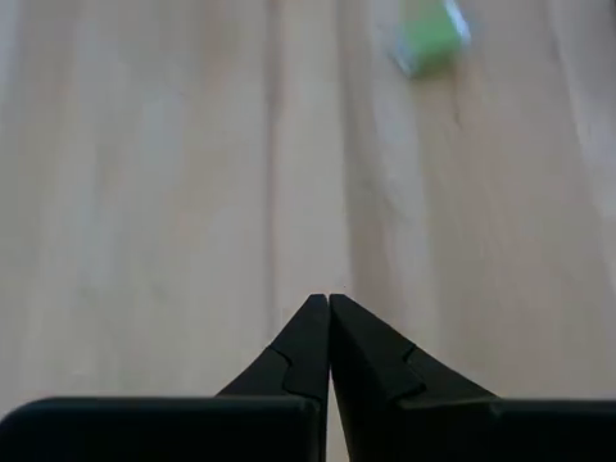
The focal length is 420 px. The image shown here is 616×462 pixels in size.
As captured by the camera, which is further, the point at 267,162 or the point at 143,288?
the point at 267,162

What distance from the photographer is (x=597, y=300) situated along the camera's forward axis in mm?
222

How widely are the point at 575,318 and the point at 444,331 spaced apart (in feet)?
0.221

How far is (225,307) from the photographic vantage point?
225 millimetres

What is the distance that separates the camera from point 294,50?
28.0 cm

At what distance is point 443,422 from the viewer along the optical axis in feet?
0.146

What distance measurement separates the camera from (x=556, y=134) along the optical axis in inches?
10.00

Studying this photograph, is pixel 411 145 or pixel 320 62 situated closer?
pixel 411 145

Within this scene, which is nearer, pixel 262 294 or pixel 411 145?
pixel 262 294

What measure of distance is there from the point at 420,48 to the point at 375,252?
119 mm

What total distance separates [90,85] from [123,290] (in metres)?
0.147

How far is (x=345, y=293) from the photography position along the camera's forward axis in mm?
226

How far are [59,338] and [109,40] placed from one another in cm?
20.5

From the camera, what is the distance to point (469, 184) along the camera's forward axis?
0.804 feet

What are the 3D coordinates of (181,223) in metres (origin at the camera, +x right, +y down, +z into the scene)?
(-0.074, -0.004, 0.241)

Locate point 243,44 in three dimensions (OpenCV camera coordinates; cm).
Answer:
(-4.5, -12.7, 28.2)

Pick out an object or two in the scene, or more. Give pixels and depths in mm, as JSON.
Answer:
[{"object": "green cylinder", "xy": [430, 36], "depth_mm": 242}]

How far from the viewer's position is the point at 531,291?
22.5cm
